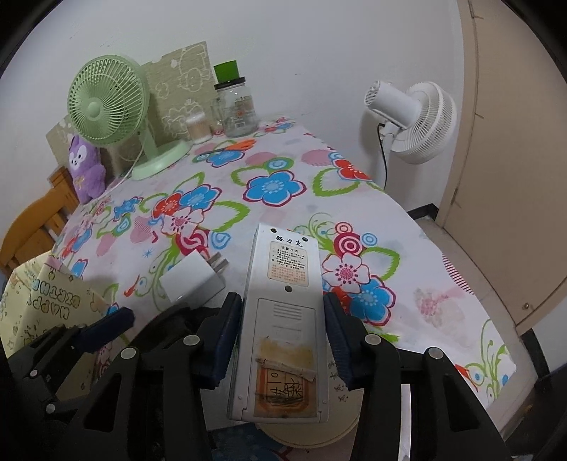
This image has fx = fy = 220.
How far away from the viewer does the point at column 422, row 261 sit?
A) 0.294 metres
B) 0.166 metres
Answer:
B) 0.166 metres
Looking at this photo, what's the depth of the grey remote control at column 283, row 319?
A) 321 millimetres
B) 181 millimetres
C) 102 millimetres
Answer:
C) 102 millimetres
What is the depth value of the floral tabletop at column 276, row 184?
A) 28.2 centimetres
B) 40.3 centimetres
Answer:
A) 28.2 centimetres
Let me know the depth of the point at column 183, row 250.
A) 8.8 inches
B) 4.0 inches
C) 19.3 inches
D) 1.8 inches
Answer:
A) 8.8 inches
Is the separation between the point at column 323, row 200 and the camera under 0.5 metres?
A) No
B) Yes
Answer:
B) Yes
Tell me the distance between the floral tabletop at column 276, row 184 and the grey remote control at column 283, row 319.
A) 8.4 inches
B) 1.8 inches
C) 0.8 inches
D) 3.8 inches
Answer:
A) 8.4 inches
